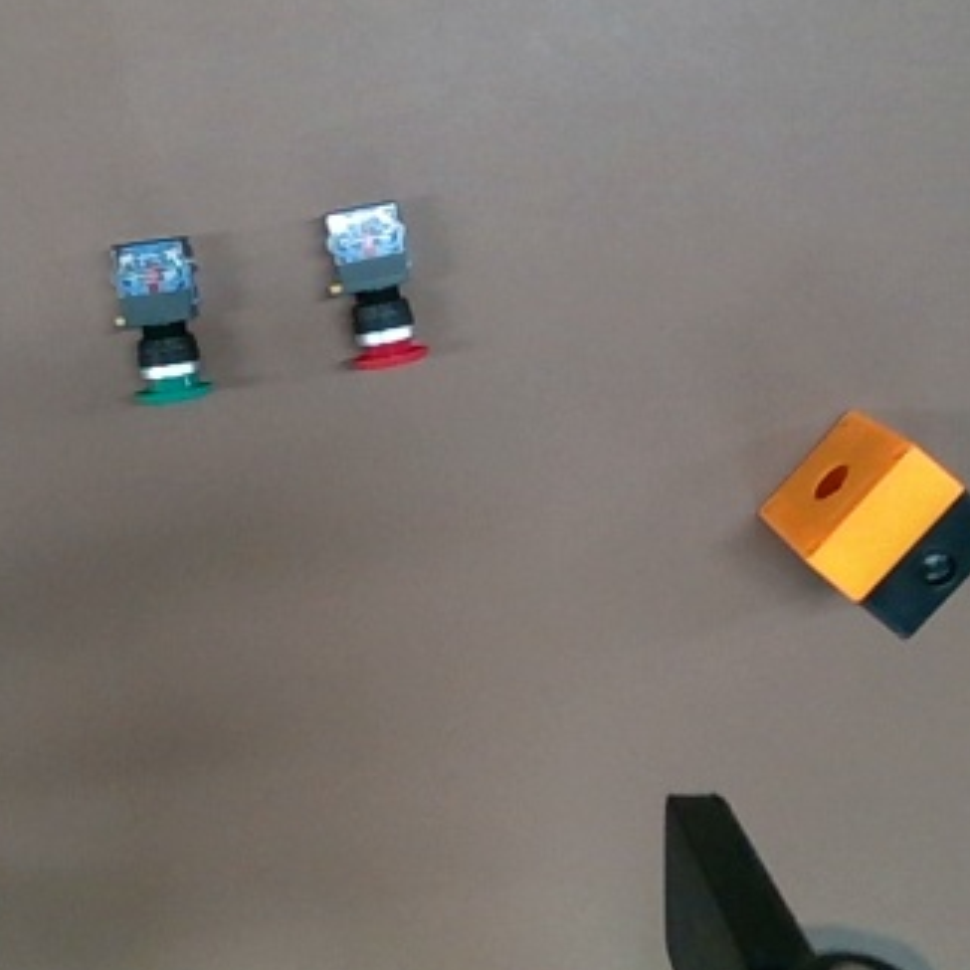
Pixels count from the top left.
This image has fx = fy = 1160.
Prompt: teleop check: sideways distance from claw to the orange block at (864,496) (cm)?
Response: Right: 22.5 cm

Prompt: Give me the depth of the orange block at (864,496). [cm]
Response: ~52.7 cm

